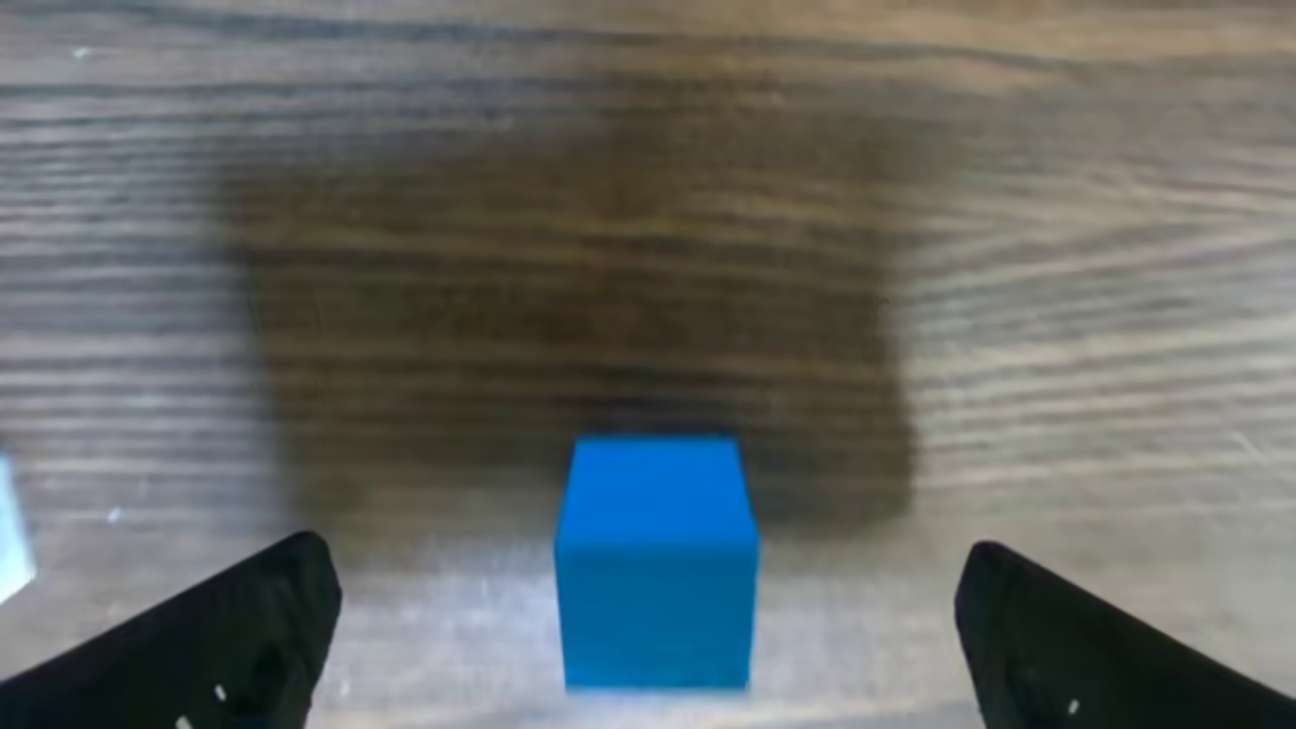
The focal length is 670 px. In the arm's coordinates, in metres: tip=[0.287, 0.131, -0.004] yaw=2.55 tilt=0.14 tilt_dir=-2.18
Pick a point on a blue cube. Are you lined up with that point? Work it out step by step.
Blue cube: pixel (657, 547)
Where the gripper would land: (647, 574)
Error right in the picture ≈ 0.001 m
Error up in the picture ≈ 0.014 m
Picture right, in the arm's axes = (cos(yaw), sin(yaw)) = (cos(2.55), sin(2.55)) = (-0.830, 0.558)
Picture up, in the arm's axes = (-sin(yaw), cos(yaw)) = (-0.558, -0.830)
Move = error right × picture right + error up × picture up = 0.001 × (-0.830, 0.558) + 0.014 × (-0.558, -0.830) = (-0.009, -0.011) m
Goal = tip + move = (0.287, 0.131) + (-0.009, -0.011) = (0.278, 0.120) m
Distance to move = √((-0.009)² + (-0.011)²) = 0.014 m
Lined up (within 0.02 m)? 0.014 < 0.02, so yes
